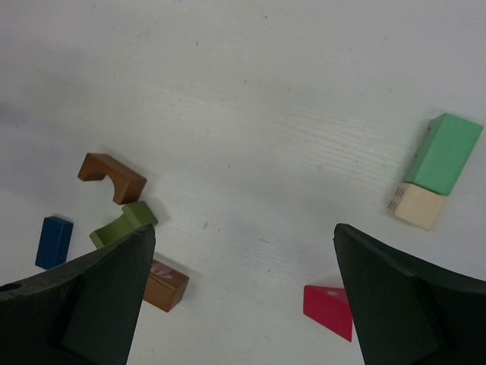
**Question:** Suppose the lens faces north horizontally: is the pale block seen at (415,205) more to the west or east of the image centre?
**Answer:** East.

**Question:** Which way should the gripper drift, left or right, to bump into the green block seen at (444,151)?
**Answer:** Right.

